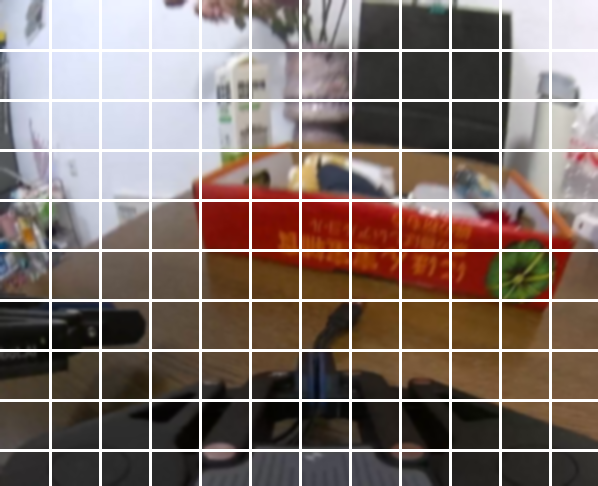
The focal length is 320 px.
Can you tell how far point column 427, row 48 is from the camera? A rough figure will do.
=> 16 inches
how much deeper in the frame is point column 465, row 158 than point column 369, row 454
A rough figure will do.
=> 16 inches
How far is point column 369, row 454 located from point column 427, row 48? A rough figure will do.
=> 21 inches
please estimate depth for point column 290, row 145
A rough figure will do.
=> 18 inches
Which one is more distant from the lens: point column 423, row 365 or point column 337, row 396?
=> Point column 423, row 365
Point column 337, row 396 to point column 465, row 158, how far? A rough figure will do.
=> 19 inches
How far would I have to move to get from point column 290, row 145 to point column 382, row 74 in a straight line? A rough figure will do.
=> 8 inches
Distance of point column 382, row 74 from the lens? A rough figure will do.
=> 18 inches
